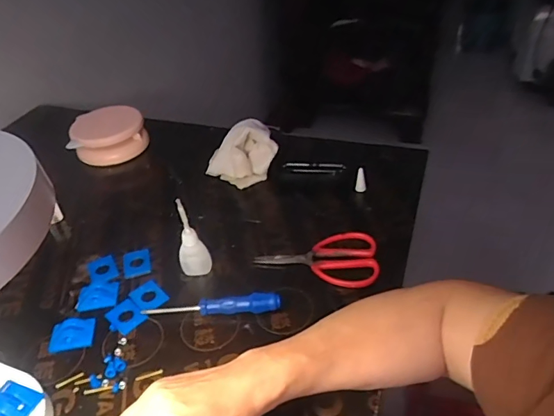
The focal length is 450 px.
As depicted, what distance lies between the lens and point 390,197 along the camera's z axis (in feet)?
2.085

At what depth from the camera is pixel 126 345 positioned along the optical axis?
1.558ft

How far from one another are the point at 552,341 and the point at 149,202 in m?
0.527

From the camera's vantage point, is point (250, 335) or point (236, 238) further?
point (236, 238)

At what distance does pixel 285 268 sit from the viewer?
0.545 m

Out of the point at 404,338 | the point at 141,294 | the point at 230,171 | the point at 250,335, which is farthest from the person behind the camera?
the point at 230,171

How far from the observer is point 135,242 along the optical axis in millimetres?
607

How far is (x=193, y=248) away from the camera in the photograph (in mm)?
521

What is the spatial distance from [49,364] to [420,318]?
1.224 ft

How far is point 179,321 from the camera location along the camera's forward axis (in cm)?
50.0

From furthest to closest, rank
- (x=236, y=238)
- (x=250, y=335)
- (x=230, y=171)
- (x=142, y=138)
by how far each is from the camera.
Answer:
(x=142, y=138)
(x=230, y=171)
(x=236, y=238)
(x=250, y=335)

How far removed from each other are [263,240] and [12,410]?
0.315m

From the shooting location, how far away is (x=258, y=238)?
23.14 inches

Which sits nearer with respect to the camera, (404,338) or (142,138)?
(404,338)

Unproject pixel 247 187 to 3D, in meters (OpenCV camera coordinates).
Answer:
(-0.043, -0.030, 0.672)

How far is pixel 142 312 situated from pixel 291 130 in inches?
79.79

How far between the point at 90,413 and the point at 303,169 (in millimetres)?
415

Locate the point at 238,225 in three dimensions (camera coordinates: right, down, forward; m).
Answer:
(-0.052, 0.023, 0.609)

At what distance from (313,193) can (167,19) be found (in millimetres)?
1135

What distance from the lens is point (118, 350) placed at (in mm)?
471

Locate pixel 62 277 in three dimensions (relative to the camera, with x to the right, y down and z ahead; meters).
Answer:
(-0.267, 0.087, 0.565)

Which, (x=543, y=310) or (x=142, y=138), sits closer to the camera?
(x=543, y=310)

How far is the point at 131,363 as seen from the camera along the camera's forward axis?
45.8cm
